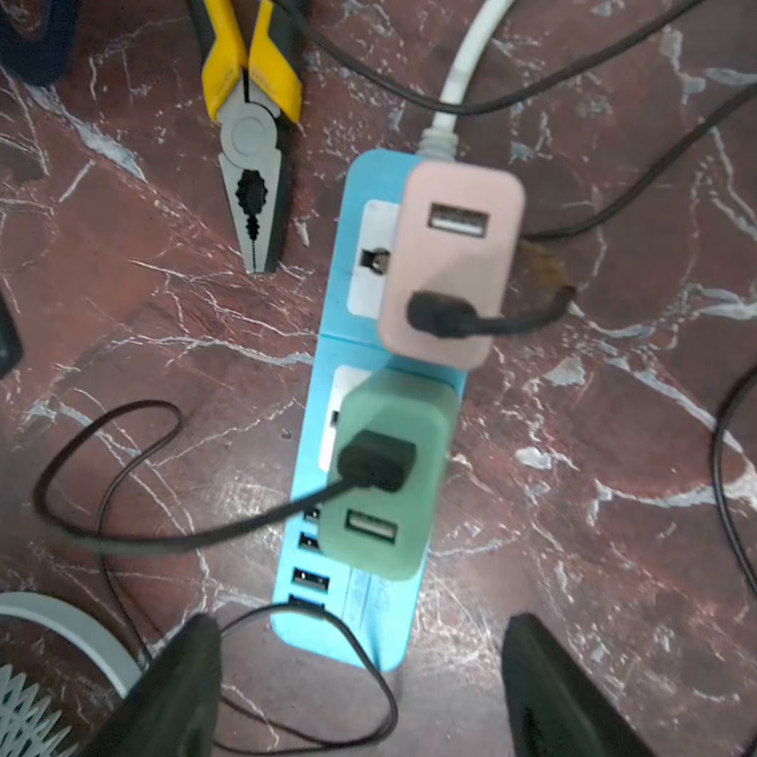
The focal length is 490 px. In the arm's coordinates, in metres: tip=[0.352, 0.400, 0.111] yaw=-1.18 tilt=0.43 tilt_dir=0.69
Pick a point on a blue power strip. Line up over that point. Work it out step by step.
Blue power strip: pixel (373, 604)
Where the gripper would land: (397, 488)
Offset right in the picture ≈ -0.005 m
Offset up in the picture ≈ -0.029 m
Picture right, in the arm's axes = (cos(yaw), sin(yaw)) = (cos(-1.18), sin(-1.18)) = (0.381, -0.925)
Picture up, in the arm's axes = (-sin(yaw), cos(yaw)) = (0.925, 0.381)
Move = offset right × picture right + offset up × picture up = -0.005 × (0.381, -0.925) + (-0.029) × (0.925, 0.381) = (-0.029, -0.006) m
New position = tip + move = (0.352, 0.400) + (-0.029, -0.006) = (0.323, 0.394) m
Distance to move = √((-0.029)² + (-0.006)²) = 0.030 m
Lined up to begin with (within 0.02 m)? 0.030 ≥ 0.02, so no
